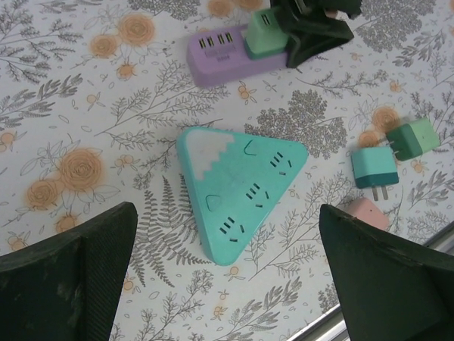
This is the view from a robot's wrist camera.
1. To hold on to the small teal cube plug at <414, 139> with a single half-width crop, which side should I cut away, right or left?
left
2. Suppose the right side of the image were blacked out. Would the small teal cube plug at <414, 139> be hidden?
yes
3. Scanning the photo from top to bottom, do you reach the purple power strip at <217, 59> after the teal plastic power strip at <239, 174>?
no
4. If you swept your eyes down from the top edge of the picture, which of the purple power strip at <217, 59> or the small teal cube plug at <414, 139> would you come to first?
the purple power strip
